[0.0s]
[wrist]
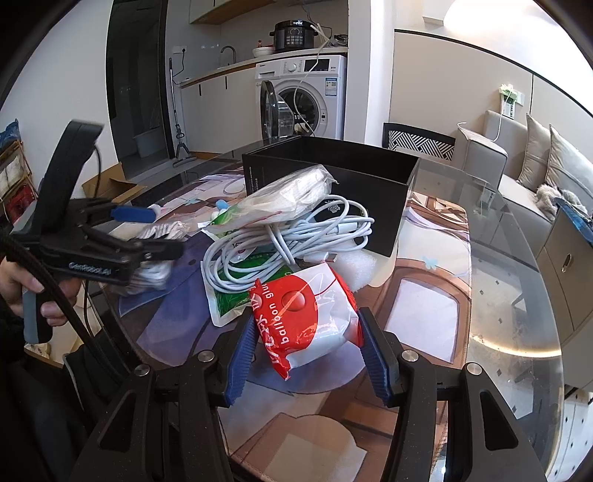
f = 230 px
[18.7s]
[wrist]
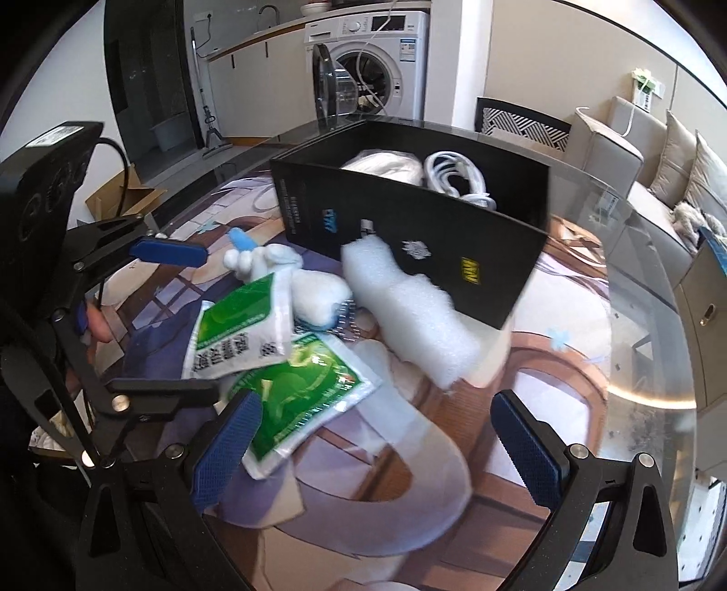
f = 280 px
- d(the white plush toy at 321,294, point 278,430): 0.075 meters
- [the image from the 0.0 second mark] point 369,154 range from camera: 0.264 meters
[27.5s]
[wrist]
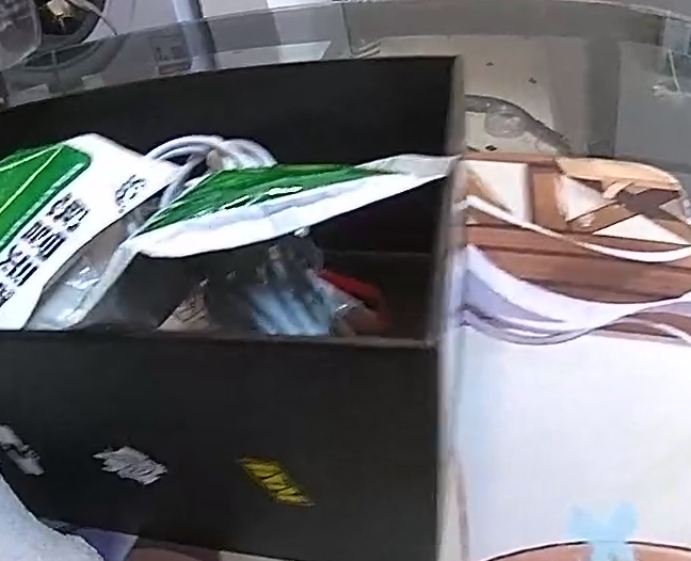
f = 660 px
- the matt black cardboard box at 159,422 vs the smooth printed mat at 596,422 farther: the smooth printed mat
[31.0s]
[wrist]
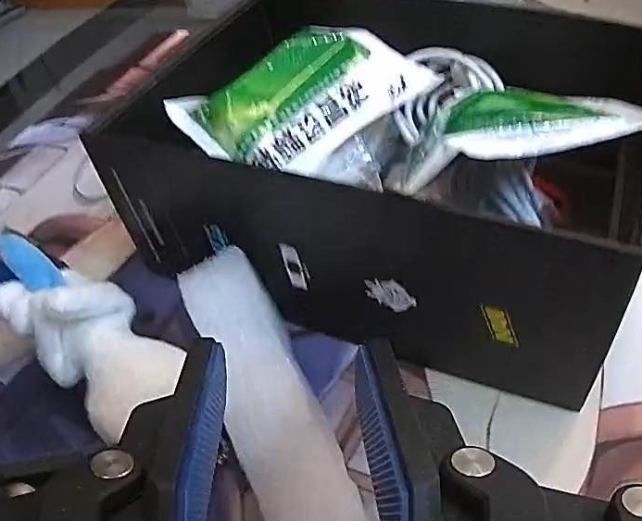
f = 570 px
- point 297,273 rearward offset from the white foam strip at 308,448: 0.024 meters
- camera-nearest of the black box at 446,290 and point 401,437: point 401,437
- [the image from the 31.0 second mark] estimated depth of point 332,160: 0.183 meters
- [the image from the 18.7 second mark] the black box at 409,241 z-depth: 0.152 meters
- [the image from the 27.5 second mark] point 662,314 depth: 0.195 meters
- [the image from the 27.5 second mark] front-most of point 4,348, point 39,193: point 4,348
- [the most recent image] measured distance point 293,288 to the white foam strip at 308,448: 0.055 meters
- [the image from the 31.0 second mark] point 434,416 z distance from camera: 0.094 meters
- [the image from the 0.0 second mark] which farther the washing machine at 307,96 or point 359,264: the washing machine at 307,96
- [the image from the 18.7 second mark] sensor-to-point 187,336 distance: 0.160 meters
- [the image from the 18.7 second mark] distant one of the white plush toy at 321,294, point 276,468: the white plush toy at 321,294
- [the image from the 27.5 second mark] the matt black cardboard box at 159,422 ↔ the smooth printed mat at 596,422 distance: 0.115 meters
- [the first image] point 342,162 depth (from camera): 0.289 meters
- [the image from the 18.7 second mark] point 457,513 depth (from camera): 0.100 meters
